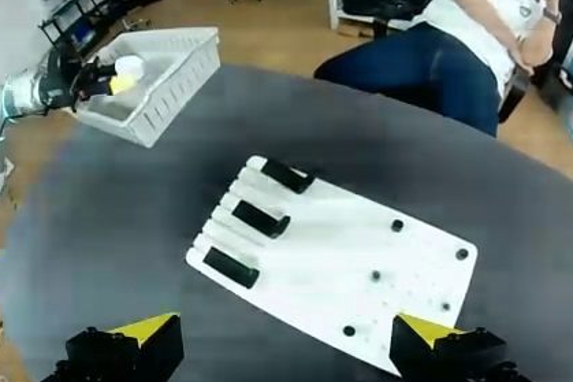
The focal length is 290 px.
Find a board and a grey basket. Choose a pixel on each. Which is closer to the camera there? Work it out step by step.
Board: pixel (339, 263), depth ≈ 29.5 cm
Grey basket: pixel (168, 70), depth ≈ 37.4 cm
Comparison: 29.5 < 37.4
Closer: board
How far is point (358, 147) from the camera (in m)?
0.36
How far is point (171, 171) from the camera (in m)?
0.39
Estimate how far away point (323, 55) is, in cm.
158.5
